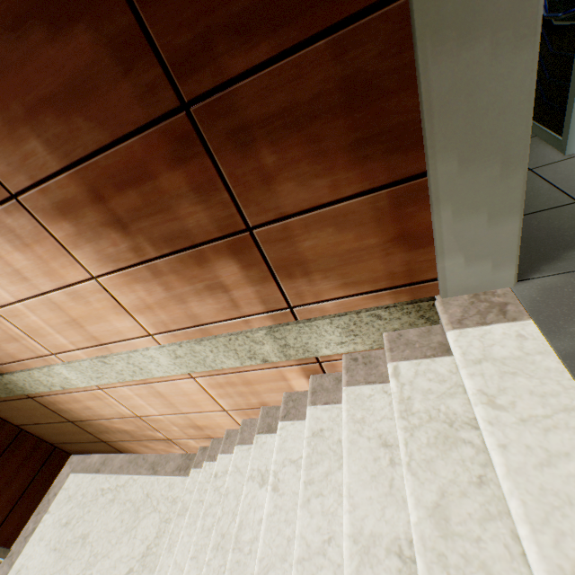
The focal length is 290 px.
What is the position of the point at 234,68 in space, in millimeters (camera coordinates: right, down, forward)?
(-167, -695, 913)

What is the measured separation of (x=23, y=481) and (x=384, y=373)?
14.9ft

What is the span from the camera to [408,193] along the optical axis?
1089mm

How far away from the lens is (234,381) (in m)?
2.14

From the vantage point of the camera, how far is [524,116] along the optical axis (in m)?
0.87

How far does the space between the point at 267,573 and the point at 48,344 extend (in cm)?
209

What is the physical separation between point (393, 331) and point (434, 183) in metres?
0.79

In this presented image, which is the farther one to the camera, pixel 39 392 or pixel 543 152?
pixel 39 392

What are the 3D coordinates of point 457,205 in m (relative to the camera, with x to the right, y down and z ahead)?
(0.63, -0.30, 1.06)

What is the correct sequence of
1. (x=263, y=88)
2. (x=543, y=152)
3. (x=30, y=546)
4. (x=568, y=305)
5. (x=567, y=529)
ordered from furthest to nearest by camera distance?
(x=30, y=546) > (x=543, y=152) > (x=568, y=305) > (x=263, y=88) > (x=567, y=529)

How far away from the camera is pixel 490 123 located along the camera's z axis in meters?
0.89

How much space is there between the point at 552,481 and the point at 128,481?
13.1ft

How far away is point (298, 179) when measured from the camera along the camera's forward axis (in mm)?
1110

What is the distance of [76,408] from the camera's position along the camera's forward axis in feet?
9.46

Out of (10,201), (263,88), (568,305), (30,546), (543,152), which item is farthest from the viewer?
(30,546)

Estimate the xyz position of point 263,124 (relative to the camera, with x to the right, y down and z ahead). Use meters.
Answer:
(-0.08, -0.57, 1.00)

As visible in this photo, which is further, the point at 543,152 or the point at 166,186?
the point at 543,152

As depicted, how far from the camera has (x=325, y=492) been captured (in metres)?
1.40

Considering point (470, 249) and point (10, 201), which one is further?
point (10, 201)

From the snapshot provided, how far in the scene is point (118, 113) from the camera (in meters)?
1.05

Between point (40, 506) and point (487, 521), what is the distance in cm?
488

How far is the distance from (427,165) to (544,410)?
86cm

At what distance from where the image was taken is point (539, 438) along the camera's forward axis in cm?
83
